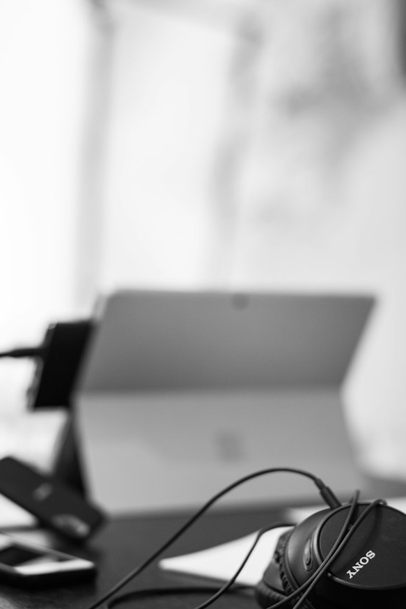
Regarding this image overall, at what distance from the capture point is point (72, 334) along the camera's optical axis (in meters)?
1.28

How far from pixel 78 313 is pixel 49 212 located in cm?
58

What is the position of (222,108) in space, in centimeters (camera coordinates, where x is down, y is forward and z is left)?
(-84, 429, -8)

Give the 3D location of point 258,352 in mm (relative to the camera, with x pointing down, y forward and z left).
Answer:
(68, 1410, -78)

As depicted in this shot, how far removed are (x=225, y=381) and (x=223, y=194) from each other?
2.89 metres

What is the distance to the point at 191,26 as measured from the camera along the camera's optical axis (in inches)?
175

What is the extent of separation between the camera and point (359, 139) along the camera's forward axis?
3661 mm

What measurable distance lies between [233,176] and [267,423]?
288 cm

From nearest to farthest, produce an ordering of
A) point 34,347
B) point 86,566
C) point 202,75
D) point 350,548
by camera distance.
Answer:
point 350,548 → point 86,566 → point 34,347 → point 202,75

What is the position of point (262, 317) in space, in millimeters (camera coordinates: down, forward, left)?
(17, 1379, -81)

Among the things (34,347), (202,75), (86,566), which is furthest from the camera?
(202,75)

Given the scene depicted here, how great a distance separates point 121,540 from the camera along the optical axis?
43.6 inches

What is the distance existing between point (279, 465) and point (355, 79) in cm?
256

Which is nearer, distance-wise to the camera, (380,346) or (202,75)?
(380,346)

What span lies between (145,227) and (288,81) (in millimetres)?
975

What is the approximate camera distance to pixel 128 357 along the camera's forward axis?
130 cm

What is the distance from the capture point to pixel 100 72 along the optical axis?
15.2ft

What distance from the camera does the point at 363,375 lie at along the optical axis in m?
3.69

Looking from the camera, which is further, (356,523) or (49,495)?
(49,495)

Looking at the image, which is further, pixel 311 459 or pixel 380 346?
pixel 380 346

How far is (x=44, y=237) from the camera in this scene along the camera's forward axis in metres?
4.38

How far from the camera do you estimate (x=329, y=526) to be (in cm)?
77

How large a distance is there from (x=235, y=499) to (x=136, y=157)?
3.40 metres
